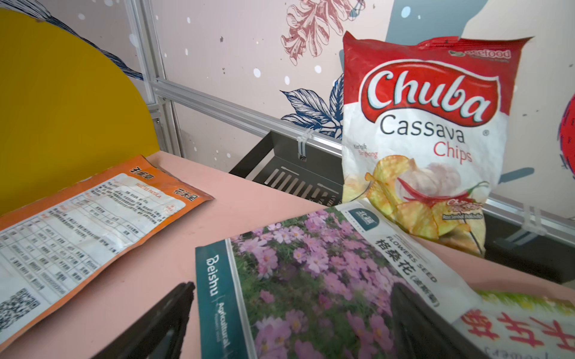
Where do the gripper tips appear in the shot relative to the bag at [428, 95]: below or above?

Below

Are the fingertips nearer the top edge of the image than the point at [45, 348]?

Yes

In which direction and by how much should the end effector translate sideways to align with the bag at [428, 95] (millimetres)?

136 millimetres right

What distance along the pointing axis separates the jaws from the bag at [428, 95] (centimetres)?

Around 15.0 centimetres

